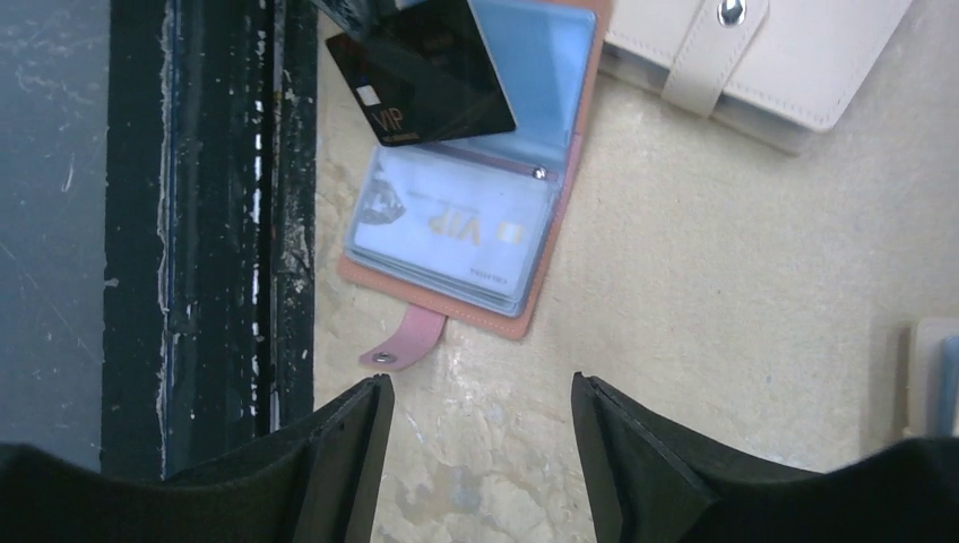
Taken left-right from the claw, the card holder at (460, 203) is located 1 centimetre left.
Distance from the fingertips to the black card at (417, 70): 13 centimetres.
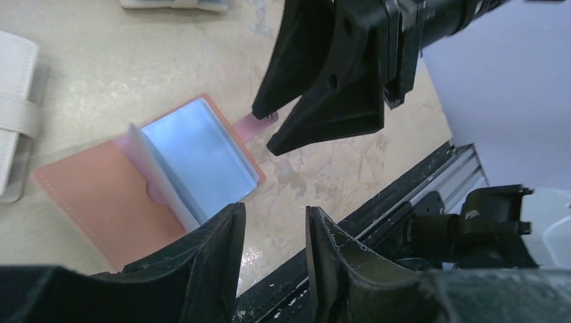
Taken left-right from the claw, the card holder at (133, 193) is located 11 centimetres left.
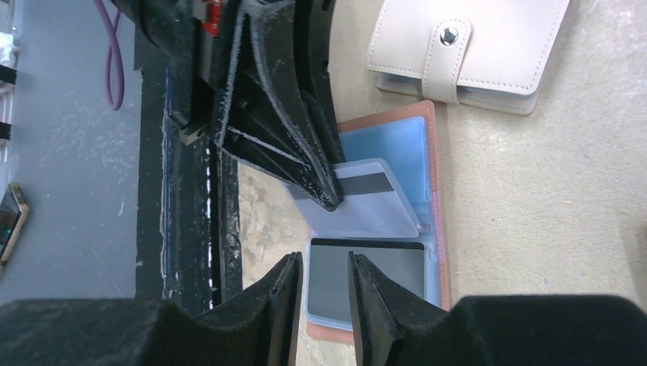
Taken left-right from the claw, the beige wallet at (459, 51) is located 8 centimetres right.
